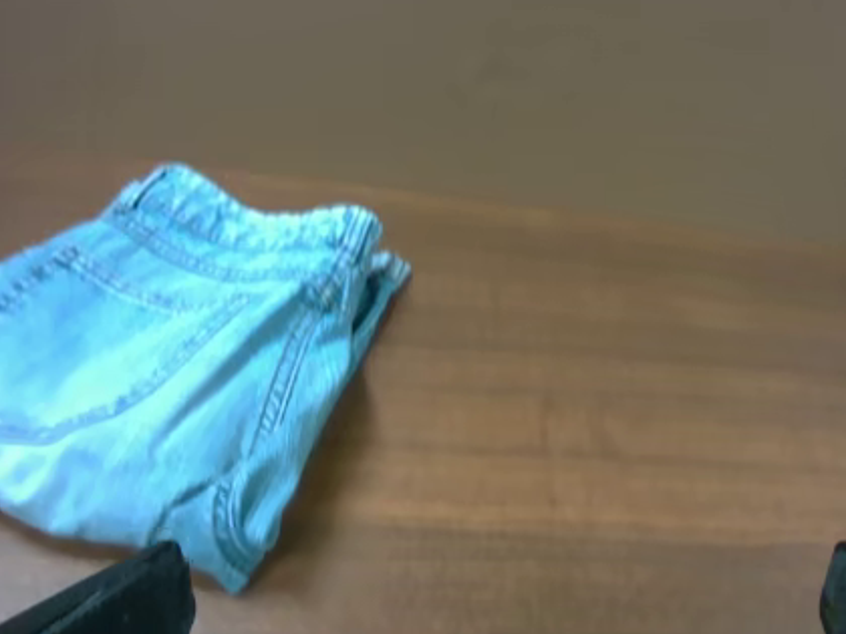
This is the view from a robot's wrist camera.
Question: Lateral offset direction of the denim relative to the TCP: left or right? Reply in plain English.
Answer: The denim? left.

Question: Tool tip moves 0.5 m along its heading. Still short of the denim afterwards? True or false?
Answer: false

